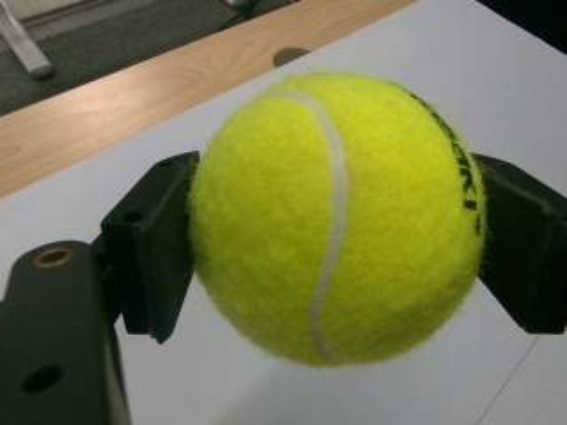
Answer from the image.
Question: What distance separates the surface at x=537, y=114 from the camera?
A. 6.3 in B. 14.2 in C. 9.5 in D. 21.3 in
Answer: B

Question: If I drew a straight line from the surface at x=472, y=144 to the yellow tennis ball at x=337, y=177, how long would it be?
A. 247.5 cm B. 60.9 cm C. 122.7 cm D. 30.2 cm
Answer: D

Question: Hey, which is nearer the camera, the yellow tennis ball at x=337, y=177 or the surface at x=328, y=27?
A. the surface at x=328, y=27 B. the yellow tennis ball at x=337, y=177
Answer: B

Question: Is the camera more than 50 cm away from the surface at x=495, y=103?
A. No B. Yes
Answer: A

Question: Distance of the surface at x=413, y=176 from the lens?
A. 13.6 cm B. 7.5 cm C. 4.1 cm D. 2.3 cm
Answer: B

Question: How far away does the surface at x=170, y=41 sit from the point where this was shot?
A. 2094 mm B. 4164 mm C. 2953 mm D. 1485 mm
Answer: D

